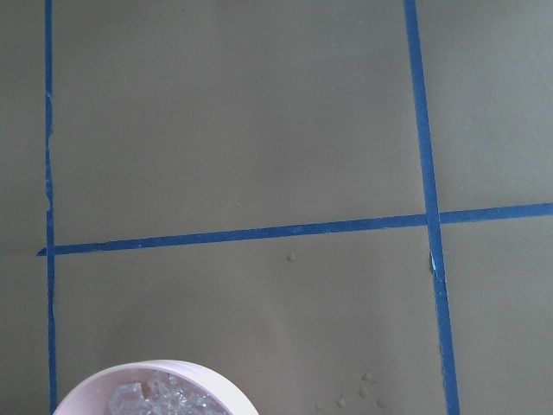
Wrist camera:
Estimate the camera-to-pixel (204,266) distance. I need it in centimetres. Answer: Roughly 39.9 cm.
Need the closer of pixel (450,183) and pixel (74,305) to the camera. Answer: Pixel (450,183) is in front.
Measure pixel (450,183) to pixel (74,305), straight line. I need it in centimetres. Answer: Best guess: 40.1 cm.
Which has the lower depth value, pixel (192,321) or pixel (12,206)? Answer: Pixel (192,321) is nearer.
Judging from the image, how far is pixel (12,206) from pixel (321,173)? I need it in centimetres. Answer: About 36.3 cm, straight-line.
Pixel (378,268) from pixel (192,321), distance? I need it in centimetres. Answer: Straight line: 18.9 cm.
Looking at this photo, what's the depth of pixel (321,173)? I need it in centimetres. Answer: Approximately 37.6 cm.
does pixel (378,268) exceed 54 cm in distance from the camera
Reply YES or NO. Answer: NO
